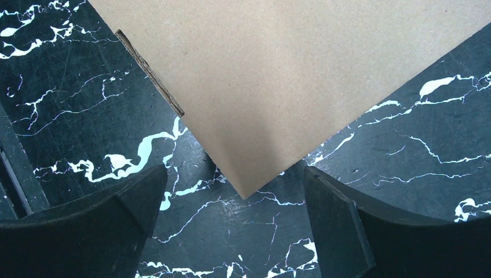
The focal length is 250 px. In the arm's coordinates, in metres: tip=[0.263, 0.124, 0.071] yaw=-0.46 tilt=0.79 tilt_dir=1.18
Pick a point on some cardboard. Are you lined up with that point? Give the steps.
Cardboard: pixel (273, 69)
Where the gripper would land if lowered straight down: (232, 171)
Gap right in the picture ≈ 0.023 m
Gap up in the picture ≈ 0.057 m
Picture right, in the arm's axes = (cos(yaw), sin(yaw)) = (cos(-0.46), sin(-0.46)) = (0.896, -0.444)
Picture up, in the arm's axes = (-sin(yaw), cos(yaw)) = (0.444, 0.896)
Move = gap right * picture right + gap up * picture up = 0.023 * (0.896, -0.444) + 0.057 * (0.444, 0.896) = (0.046, 0.041) m
Goal = tip + move = (0.263, 0.124) + (0.046, 0.041) = (0.309, 0.165) m
Distance to move = sqrt(0.046^2 + 0.041^2) = 0.062 m
Lined up (within 0.02 m)? 0.062 >= 0.02, so no
